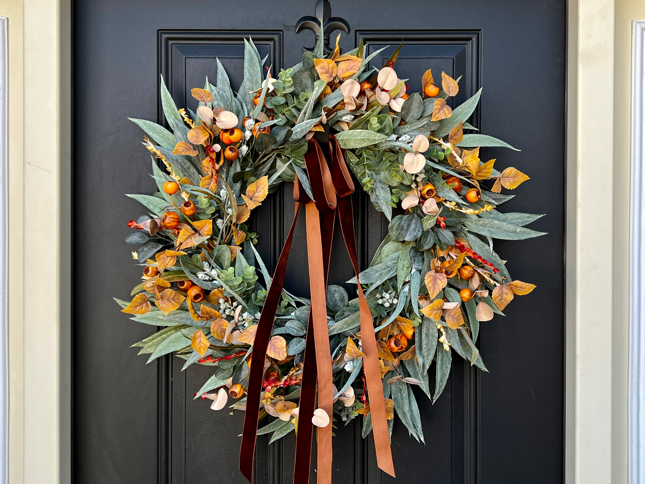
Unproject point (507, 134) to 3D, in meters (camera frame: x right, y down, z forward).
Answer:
(0.38, -0.22, 0.97)

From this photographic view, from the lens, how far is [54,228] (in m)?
0.89

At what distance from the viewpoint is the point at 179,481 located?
95 cm

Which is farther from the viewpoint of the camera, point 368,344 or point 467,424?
point 467,424

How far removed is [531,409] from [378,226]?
0.49m

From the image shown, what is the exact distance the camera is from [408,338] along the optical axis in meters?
0.89

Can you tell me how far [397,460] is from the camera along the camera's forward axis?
3.14 feet

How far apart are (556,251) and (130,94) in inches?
36.4

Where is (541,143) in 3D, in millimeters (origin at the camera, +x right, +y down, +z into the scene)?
(448, -201, 963)

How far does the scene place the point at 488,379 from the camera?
3.16 feet

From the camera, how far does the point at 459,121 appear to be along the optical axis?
34.7 inches

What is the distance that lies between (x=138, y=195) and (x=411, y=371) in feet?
2.05

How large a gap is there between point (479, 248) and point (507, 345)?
0.23 meters

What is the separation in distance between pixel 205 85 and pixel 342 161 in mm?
308

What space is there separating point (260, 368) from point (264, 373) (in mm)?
54

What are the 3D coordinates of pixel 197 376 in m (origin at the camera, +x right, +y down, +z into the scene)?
(-0.25, 0.27, 0.95)

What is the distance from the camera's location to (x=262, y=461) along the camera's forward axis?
95cm

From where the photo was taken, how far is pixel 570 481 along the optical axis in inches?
36.3

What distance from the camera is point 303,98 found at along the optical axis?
0.87 metres
